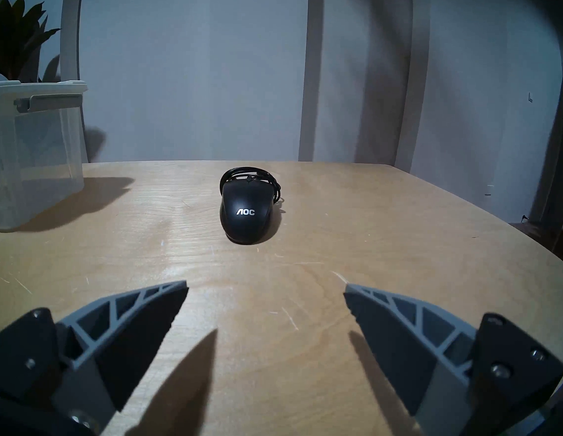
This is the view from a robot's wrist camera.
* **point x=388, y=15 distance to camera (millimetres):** 1344
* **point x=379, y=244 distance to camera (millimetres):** 247
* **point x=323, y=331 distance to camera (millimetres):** 145
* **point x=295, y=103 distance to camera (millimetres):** 1287
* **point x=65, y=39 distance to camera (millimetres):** 908
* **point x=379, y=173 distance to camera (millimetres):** 541
